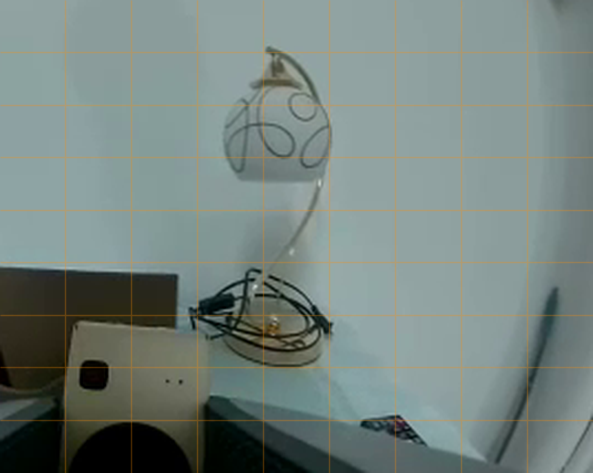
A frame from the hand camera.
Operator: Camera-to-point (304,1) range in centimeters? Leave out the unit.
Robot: 60.6
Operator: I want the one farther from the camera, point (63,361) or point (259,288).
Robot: point (259,288)
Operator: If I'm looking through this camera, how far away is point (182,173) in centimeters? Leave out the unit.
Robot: 57.8
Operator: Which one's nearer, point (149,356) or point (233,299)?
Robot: point (149,356)
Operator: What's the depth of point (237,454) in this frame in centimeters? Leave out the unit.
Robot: 8.6
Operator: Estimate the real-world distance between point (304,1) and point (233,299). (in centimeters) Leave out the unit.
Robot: 57.2
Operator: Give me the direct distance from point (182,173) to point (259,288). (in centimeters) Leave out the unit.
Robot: 25.3
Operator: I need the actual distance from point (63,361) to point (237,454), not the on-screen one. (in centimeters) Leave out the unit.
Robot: 21.5
